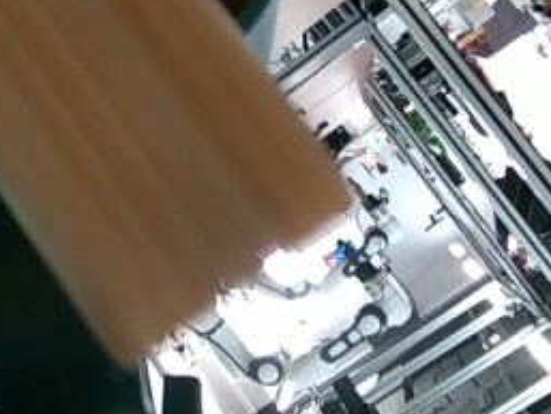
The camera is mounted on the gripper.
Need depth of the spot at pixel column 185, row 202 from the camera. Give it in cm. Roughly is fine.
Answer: Looks like 8 cm.
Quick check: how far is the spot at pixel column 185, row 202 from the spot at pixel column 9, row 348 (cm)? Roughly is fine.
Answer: I'd say 4 cm.
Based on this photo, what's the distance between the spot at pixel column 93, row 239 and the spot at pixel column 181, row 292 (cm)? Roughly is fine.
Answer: It comes to 1 cm.
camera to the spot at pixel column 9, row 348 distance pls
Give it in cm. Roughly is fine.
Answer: Its depth is about 10 cm.
